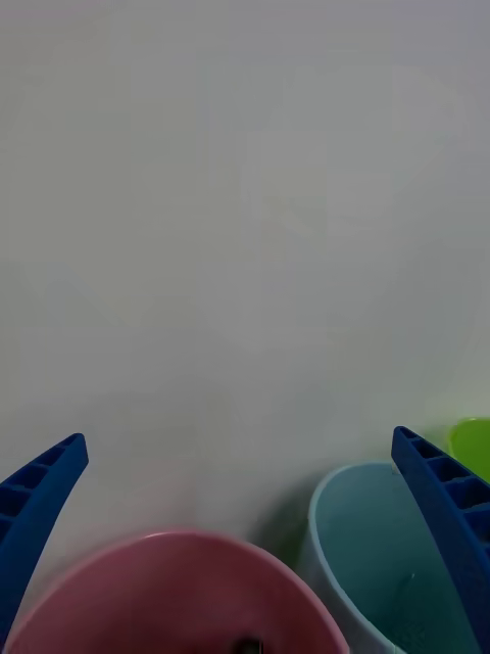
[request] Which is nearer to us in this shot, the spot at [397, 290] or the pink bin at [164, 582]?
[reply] pink bin at [164, 582]
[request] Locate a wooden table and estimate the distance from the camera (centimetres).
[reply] not visible
